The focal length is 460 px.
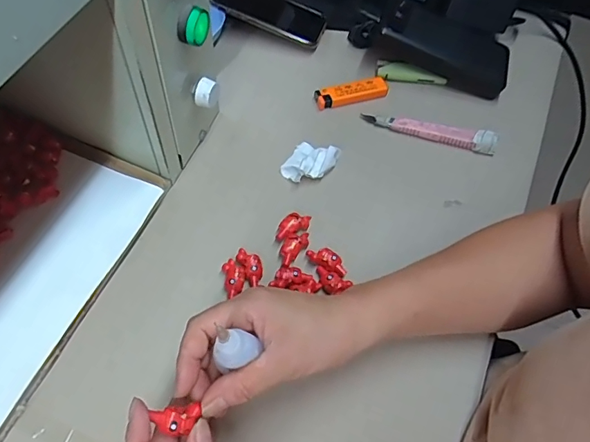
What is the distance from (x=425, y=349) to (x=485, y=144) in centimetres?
24.2

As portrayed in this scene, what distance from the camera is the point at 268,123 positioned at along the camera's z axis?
1.666 ft

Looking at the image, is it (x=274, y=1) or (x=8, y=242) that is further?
(x=274, y=1)

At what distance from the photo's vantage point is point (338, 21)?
588 mm

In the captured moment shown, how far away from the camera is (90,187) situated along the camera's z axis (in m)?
0.424

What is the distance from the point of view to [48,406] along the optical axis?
340 millimetres

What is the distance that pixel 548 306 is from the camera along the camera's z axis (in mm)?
368

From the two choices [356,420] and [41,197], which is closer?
[356,420]

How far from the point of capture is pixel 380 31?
20.26 inches

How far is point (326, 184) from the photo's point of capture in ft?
1.533

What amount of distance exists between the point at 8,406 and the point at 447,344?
0.345 meters

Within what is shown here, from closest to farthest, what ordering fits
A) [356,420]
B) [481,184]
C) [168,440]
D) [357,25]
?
[168,440] → [356,420] → [481,184] → [357,25]

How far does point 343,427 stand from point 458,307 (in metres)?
0.127

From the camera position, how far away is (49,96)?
0.409 m

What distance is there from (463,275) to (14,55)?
326 mm

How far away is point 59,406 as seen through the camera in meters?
0.343

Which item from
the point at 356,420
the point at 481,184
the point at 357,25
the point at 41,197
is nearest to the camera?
the point at 356,420

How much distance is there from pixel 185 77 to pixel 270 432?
0.306 meters

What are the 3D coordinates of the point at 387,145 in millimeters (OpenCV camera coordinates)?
(99, -81, 503)

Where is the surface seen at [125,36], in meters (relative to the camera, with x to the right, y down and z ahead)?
(-0.114, -0.124, 0.302)

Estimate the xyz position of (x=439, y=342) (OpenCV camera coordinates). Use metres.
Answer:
(0.113, 0.095, 0.369)

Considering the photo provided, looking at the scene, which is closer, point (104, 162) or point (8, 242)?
point (8, 242)

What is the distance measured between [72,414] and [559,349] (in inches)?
13.32
